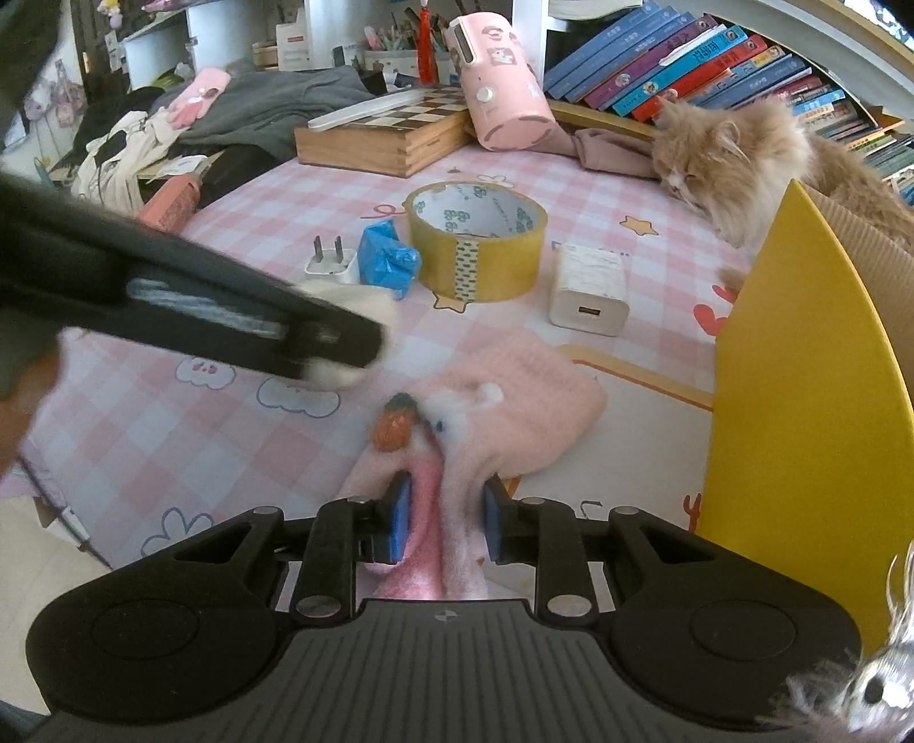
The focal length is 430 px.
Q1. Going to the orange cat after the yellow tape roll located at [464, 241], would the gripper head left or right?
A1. Right

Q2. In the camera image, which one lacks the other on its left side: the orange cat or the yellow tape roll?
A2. The yellow tape roll

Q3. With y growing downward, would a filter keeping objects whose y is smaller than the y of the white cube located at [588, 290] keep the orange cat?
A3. Yes

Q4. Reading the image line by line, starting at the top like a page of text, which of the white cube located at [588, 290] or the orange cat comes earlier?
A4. The orange cat

